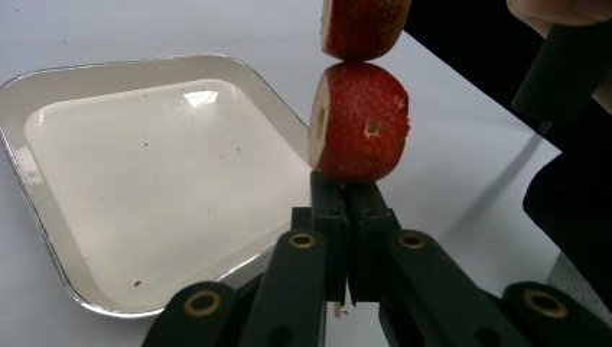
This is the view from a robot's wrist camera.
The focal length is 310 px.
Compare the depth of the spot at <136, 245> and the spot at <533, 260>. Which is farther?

The spot at <533, 260>

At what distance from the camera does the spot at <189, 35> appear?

27.1 centimeters

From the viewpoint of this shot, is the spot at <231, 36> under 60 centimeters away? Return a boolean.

True

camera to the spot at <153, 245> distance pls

14.7 centimeters

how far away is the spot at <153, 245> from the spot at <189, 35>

19.9 centimeters

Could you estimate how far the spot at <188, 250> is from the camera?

15.1 centimeters

